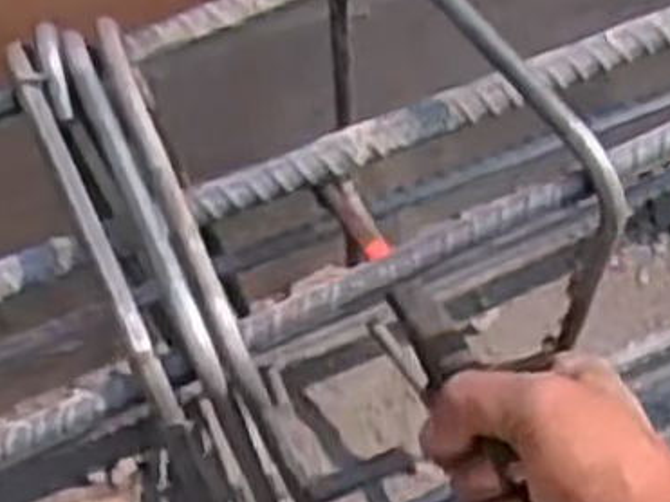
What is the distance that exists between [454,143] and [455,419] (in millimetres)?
277

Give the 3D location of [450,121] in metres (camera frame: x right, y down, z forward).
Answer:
(0.040, -0.045, 0.478)

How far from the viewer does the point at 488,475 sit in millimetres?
529

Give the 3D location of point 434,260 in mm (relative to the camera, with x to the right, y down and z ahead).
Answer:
(32, 3, 444)

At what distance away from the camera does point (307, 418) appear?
81.9 centimetres

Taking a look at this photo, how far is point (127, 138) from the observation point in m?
0.462

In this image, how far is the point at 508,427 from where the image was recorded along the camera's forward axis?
49.0cm

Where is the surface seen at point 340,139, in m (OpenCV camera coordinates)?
(0.002, -0.038, 0.475)

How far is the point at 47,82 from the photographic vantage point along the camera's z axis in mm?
473

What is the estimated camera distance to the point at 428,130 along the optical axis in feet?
1.566

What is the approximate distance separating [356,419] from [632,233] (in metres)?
0.202

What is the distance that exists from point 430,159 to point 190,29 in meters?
0.298

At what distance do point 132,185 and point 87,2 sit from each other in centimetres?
11.6

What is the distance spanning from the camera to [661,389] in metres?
0.773

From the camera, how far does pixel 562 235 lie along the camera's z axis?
822 mm

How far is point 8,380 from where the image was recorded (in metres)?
0.810
